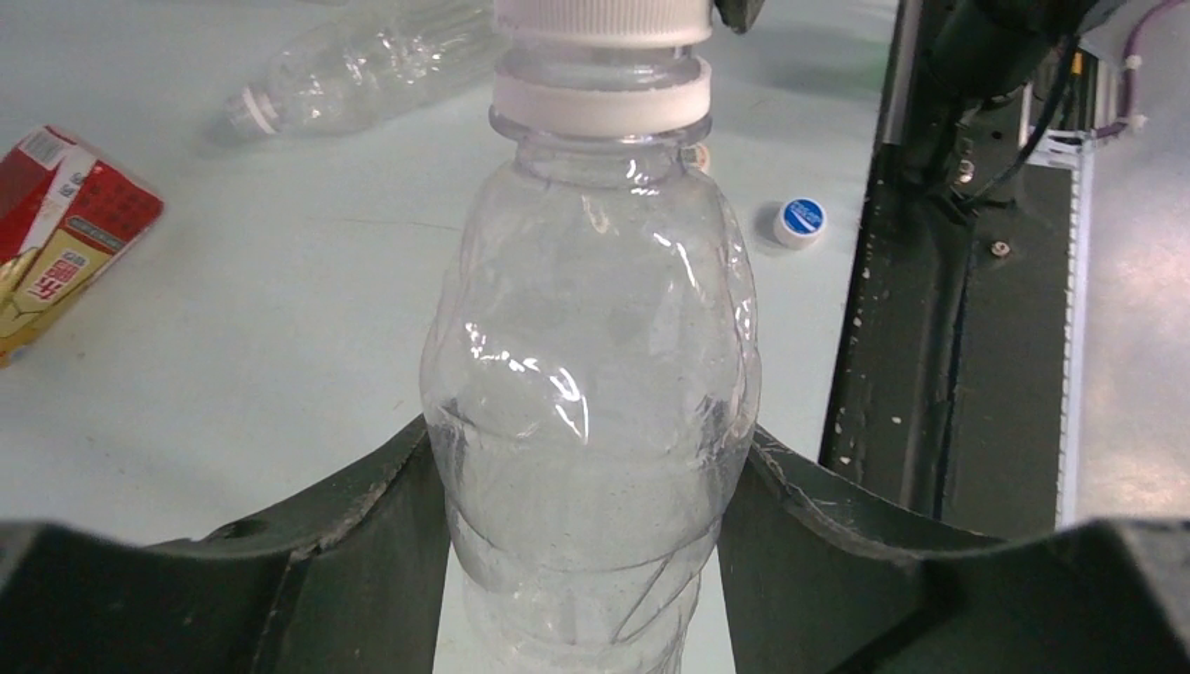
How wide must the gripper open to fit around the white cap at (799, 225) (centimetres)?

Approx. 3.2 centimetres

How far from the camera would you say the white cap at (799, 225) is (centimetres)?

Approx. 36.9 centimetres

